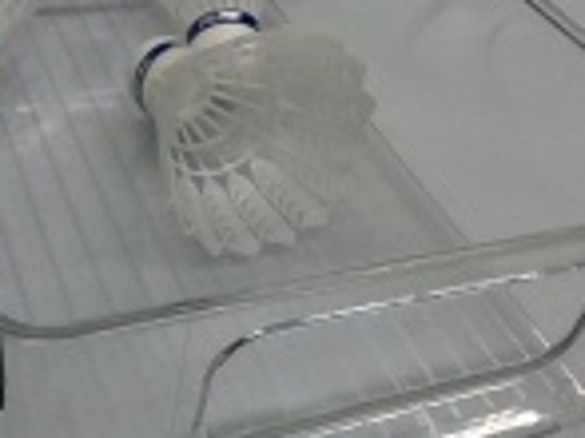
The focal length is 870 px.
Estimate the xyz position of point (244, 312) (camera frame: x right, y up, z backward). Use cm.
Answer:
(-0.7, -1.4, -12.9)

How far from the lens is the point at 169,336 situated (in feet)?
0.414

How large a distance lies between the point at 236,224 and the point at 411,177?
0.234ft

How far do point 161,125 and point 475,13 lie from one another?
95 millimetres

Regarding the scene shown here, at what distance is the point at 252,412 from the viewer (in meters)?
0.206

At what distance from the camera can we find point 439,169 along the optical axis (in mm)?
301

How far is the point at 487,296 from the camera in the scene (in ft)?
0.834

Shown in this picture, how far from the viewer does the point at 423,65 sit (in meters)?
0.356

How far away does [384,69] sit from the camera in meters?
0.346

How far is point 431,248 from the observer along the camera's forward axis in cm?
26.7

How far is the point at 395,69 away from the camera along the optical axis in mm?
348

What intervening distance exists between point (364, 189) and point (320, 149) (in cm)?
3.0

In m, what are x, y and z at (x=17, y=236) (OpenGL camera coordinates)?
(-0.076, -0.005, -0.235)

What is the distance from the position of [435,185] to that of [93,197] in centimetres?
11.3

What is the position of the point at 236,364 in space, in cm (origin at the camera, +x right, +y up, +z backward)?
(-1.4, -3.7, -21.6)

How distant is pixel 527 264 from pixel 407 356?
0.082 m

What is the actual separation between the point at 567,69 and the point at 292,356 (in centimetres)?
9.9

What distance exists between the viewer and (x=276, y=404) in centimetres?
20.9
